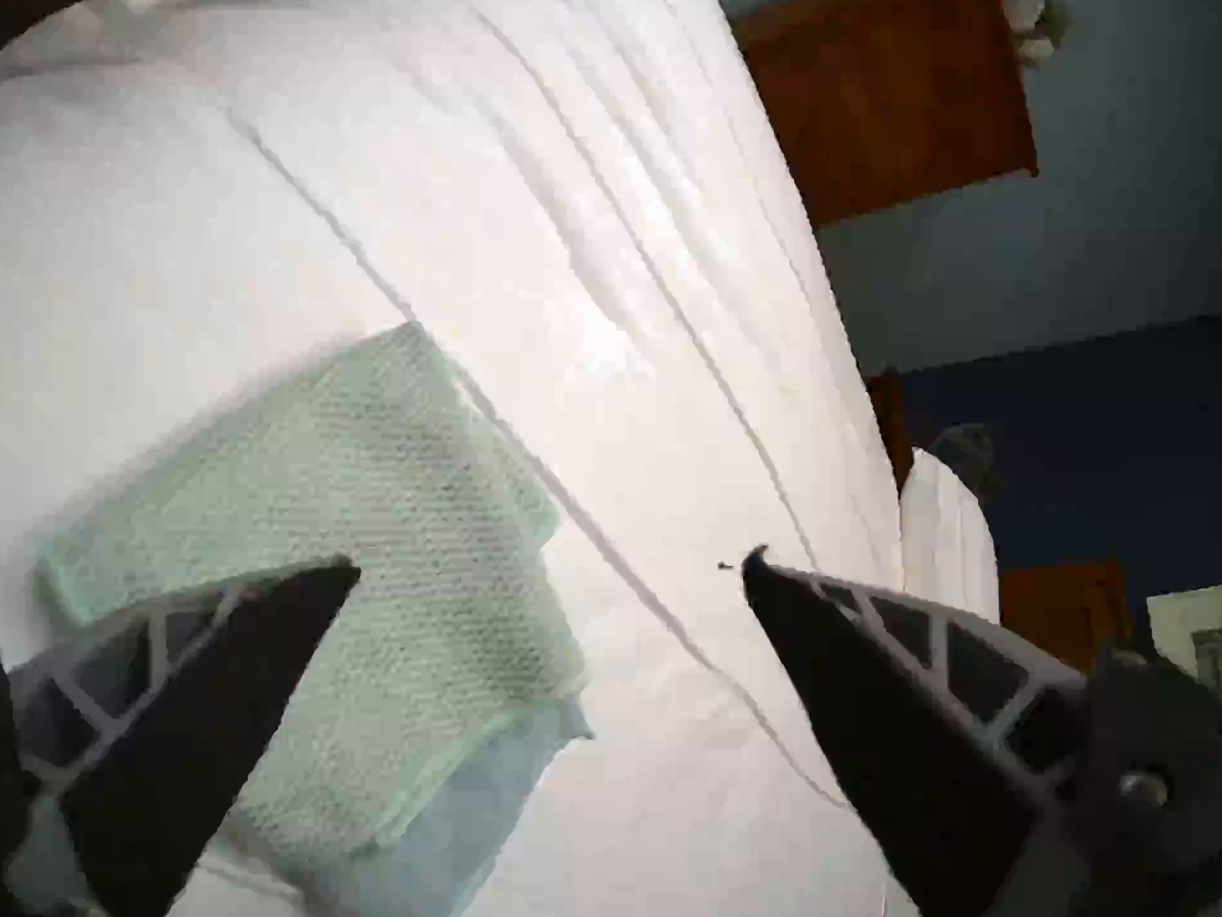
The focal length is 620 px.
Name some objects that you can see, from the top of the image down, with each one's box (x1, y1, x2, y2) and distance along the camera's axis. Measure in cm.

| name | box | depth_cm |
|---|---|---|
| light green cloth | [43, 325, 582, 874] | 23.1 |
| wooden dresser | [1000, 560, 1135, 673] | 156.4 |

